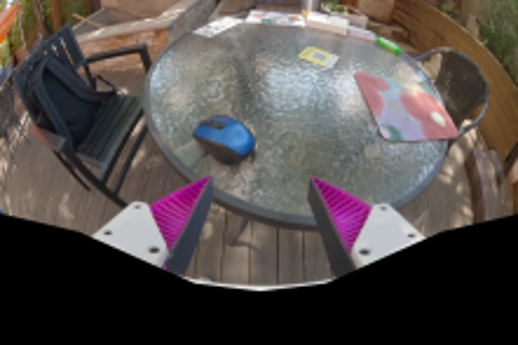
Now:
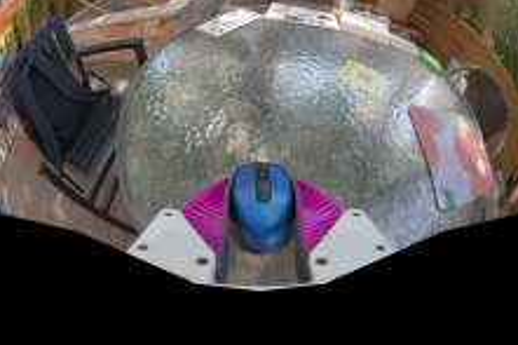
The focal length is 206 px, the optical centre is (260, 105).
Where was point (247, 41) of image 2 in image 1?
[232, 41]
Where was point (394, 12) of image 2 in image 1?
[377, 12]
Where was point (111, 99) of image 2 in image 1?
[118, 99]
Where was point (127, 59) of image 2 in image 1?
[125, 69]
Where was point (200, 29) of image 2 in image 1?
[195, 32]
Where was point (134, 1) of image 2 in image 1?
[126, 15]
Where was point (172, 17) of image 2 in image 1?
[166, 28]
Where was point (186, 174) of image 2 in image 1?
[193, 114]
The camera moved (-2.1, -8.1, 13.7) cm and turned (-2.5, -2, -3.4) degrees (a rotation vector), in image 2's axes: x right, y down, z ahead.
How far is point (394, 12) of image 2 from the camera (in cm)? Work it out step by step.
In image 1: (377, 12)
Lens distortion: too large to triangulate
Estimated depth ≈ 276.5 cm
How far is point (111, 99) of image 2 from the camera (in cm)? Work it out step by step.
In image 1: (118, 99)
Lens distortion: too large to triangulate
Estimated depth ≈ 70.0 cm
